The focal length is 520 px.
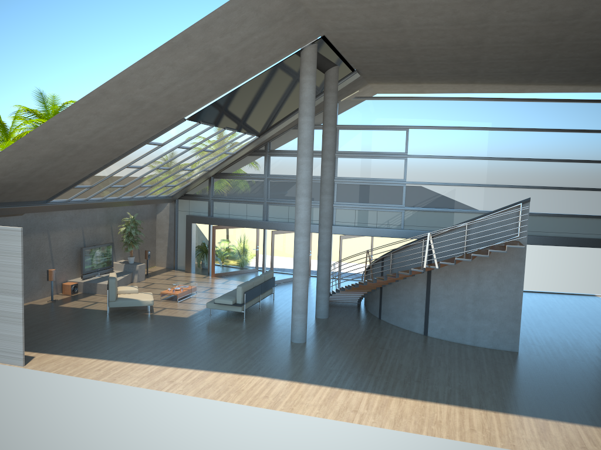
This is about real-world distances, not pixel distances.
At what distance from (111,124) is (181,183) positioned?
795cm

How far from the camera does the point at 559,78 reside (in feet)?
50.7

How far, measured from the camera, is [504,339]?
12292mm

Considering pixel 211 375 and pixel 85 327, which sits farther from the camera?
pixel 85 327

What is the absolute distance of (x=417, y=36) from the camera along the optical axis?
1149cm

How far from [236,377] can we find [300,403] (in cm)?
163

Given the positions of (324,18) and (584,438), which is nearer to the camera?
(584,438)

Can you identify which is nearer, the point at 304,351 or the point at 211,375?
the point at 211,375

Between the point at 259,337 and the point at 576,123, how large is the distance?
12340 mm

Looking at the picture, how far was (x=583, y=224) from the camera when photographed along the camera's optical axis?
55.9 ft

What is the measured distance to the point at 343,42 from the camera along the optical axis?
1226cm

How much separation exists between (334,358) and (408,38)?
734cm

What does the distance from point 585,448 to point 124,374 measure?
26.3 feet

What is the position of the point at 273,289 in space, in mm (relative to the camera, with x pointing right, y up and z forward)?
(-851, -2066, 16584)

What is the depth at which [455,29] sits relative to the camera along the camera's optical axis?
10857 mm

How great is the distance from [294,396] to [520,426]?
381 centimetres

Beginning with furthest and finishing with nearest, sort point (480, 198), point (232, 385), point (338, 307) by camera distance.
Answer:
point (480, 198)
point (338, 307)
point (232, 385)

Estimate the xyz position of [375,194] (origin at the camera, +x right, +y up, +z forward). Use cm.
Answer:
(259, 106, 1791)

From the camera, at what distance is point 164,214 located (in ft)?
69.9

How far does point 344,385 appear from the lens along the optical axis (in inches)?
390

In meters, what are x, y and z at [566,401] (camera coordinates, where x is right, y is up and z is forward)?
(4.87, -3.24, 9.55)

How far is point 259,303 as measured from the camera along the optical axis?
1605 cm

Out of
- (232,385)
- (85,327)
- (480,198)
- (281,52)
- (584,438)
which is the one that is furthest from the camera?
(480,198)
